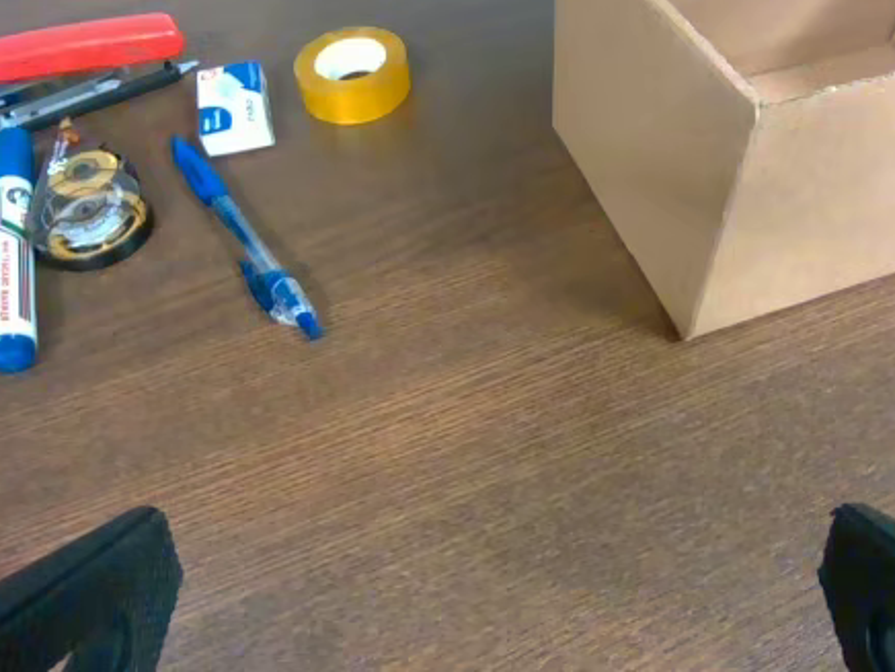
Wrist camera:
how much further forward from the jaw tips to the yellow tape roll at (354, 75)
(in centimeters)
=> 26.5 centimeters.
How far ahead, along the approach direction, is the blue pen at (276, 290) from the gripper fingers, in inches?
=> 6.3 inches.
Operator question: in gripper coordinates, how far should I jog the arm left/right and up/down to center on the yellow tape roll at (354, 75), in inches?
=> Left 2.9 inches / up 1.2 inches.
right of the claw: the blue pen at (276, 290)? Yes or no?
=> No.
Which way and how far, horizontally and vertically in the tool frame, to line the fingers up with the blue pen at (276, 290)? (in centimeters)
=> Left 8.8 centimeters / down 3.5 centimeters.
